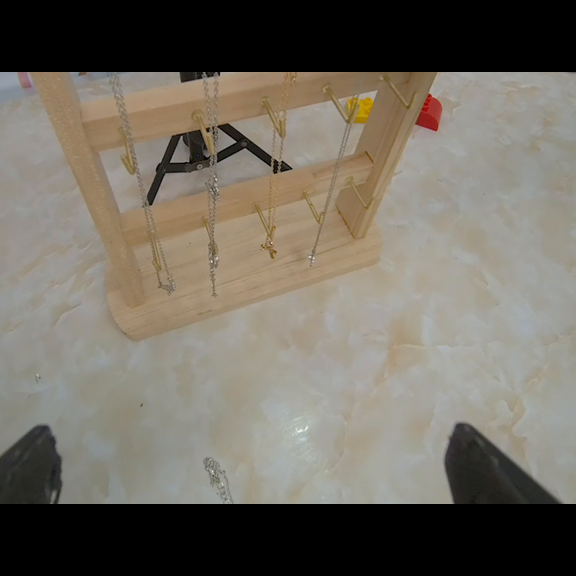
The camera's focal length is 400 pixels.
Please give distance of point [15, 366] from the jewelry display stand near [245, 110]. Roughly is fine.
Around 26 centimeters, point to point.
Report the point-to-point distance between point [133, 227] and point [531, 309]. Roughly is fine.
Roughly 34 centimeters in a straight line.
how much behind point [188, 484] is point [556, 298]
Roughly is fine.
I'd say 10 centimeters.
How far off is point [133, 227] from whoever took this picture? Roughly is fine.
It's roughly 26 centimeters from the lens.
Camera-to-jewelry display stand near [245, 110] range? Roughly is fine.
Approximately 22 centimeters.
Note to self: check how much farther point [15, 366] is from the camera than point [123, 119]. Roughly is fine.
Approximately 11 centimeters.
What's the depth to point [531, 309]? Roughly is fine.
About 38 centimeters.
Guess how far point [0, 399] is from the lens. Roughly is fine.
It's 29 centimeters away.
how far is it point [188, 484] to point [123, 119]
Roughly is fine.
About 23 centimeters apart.
